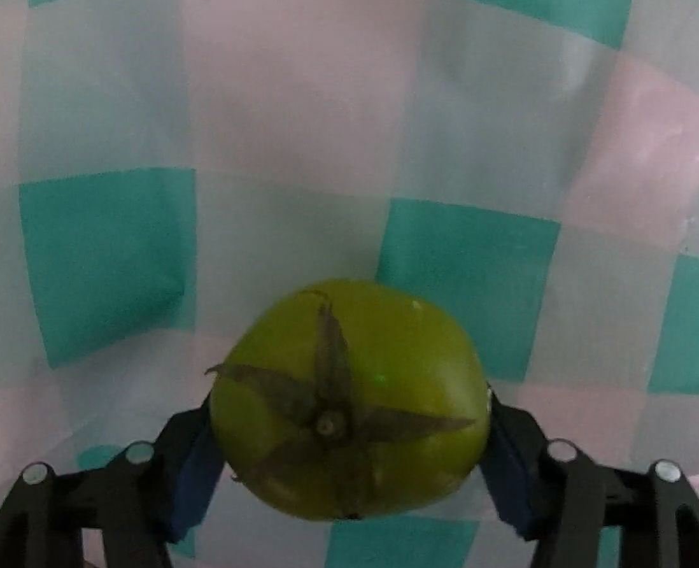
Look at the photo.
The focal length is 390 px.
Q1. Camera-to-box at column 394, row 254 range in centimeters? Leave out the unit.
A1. Not found.

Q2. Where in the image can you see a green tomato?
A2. column 354, row 399

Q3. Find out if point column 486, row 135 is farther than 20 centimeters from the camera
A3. No.

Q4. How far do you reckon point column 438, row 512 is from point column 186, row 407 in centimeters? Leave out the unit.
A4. 9.3

